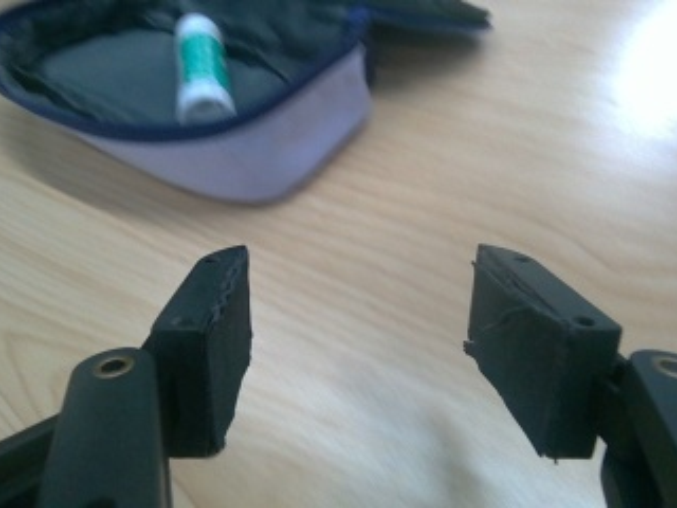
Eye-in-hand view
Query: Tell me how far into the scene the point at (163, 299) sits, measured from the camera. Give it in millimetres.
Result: Maybe 165 millimetres.
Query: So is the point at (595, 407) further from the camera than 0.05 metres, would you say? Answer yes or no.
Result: Yes
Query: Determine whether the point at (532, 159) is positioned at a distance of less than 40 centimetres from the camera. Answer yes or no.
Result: Yes
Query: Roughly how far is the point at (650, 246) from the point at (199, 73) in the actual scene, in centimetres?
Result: Approximately 20.2 centimetres.
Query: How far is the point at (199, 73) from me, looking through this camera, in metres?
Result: Estimated at 0.216 metres.
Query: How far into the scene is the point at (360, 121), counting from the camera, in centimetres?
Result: Depth: 21.8 centimetres.
